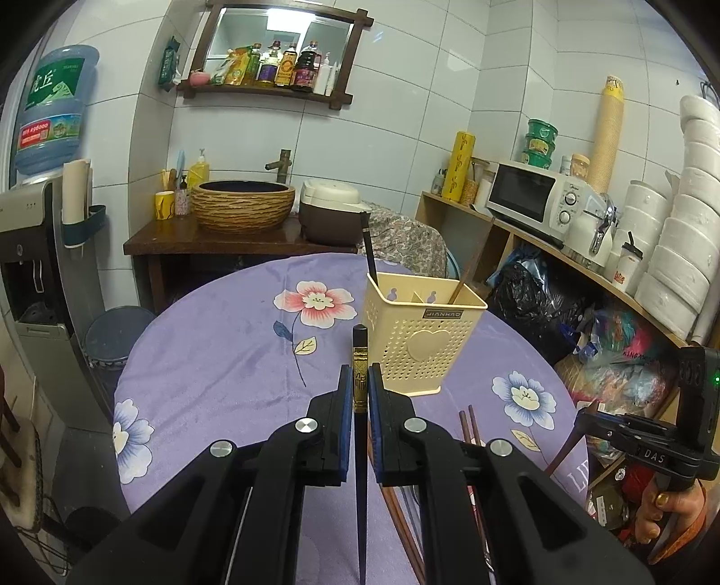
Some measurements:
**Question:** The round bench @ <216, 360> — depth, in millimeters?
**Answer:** 338

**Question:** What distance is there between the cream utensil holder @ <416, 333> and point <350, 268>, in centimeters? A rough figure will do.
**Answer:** 41

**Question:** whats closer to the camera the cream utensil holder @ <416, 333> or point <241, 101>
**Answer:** cream utensil holder @ <416, 333>

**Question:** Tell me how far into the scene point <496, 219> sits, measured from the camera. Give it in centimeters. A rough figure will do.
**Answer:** 94

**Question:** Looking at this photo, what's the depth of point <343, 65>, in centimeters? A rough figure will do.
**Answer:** 88

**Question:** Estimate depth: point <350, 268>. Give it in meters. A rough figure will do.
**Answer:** 0.68

